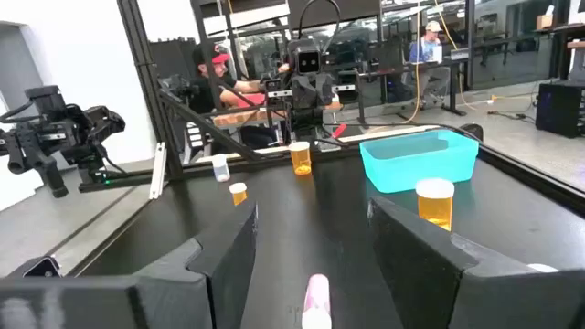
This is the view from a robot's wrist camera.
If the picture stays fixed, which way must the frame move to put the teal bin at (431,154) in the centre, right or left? Right
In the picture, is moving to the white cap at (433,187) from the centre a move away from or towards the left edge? Away from
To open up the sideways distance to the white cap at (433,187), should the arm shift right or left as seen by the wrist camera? Left
